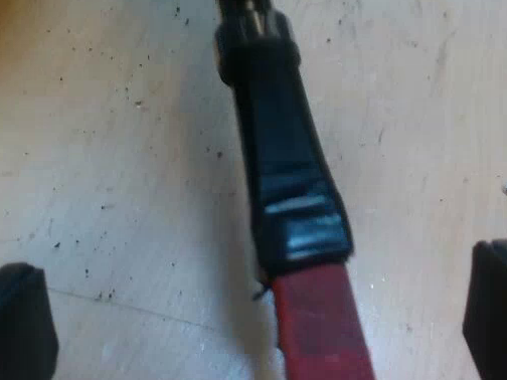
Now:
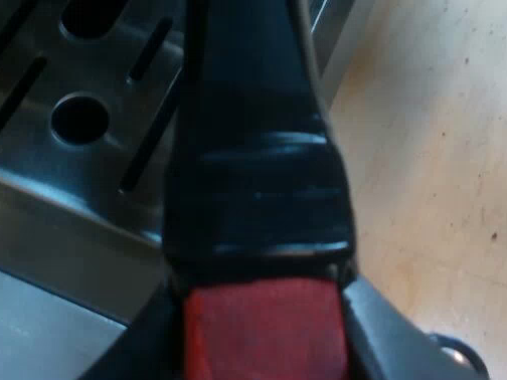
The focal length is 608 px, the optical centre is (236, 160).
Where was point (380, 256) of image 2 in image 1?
out of view
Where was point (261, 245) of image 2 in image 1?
moved
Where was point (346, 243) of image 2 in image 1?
on the gripper
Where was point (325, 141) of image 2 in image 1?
moved
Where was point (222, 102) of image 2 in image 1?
moved
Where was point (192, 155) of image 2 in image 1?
moved
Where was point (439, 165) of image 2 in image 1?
[15, 180]
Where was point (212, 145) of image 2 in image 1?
moved
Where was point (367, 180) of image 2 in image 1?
out of view
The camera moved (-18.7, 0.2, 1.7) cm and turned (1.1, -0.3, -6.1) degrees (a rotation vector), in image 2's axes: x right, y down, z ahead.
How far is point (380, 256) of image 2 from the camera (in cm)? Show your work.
Same point in image 1: out of view, so can't triangulate
Estimated depth ≈ 24.5 cm
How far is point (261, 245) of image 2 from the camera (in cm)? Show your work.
Same point in image 1: it moved, so can't triangulate
Estimated depth ≈ 8.1 cm
